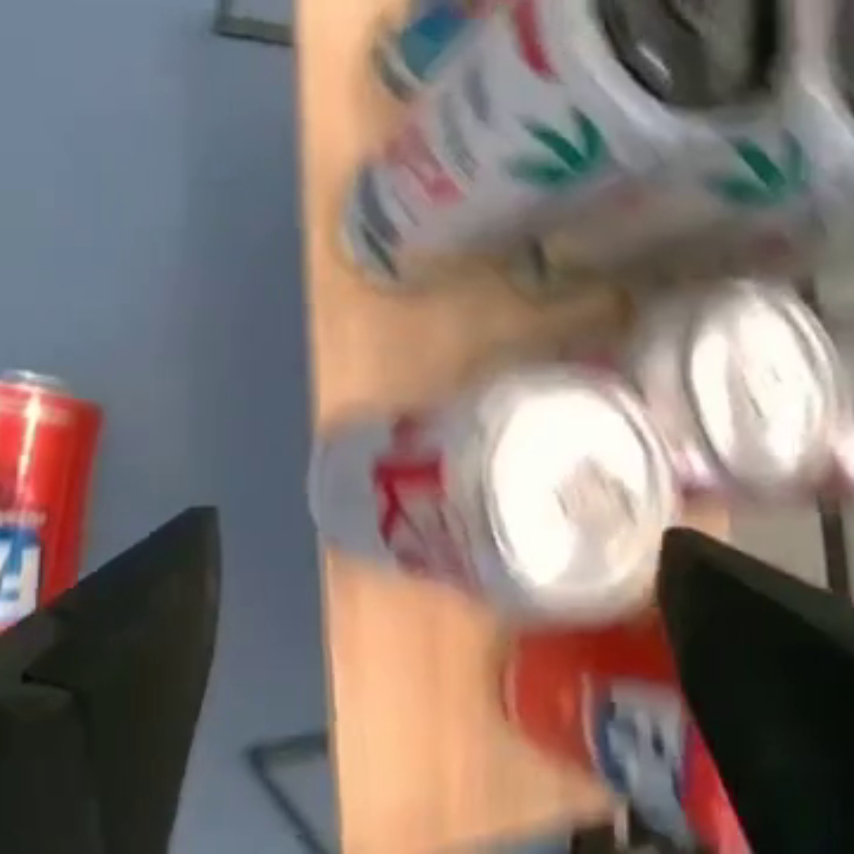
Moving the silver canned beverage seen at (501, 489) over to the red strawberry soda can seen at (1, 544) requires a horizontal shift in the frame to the left.
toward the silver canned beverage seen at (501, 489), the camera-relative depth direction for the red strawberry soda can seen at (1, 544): closer
